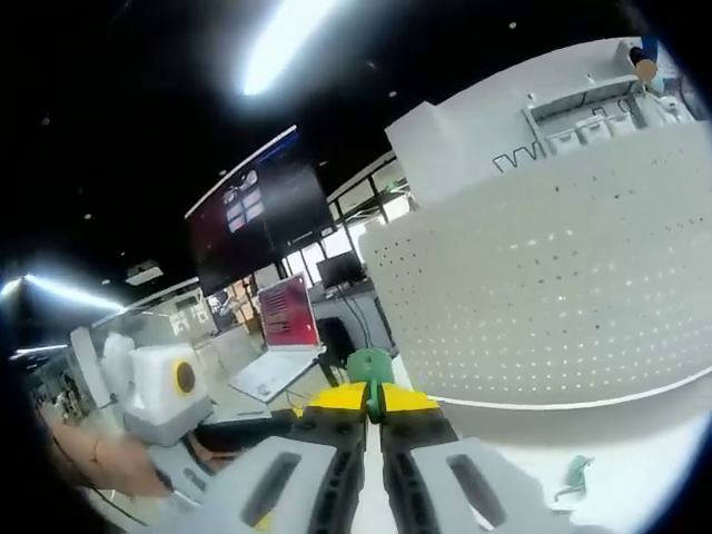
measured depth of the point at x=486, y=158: 220.0 cm.
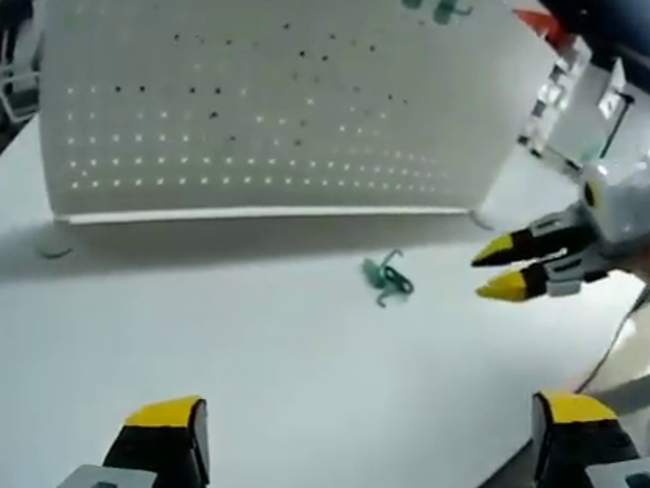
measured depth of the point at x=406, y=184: 49.1 cm.
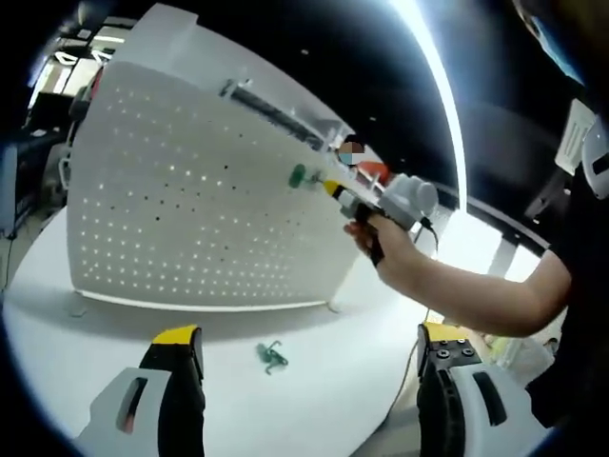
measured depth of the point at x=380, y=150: 391.7 cm.
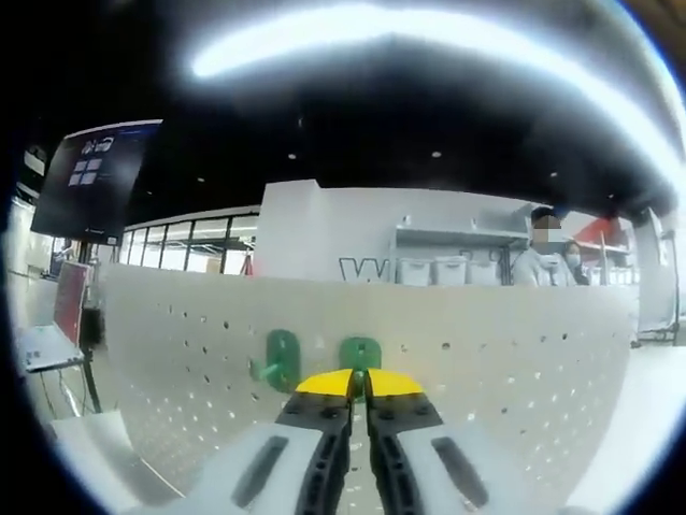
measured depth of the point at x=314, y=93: 161.8 cm.
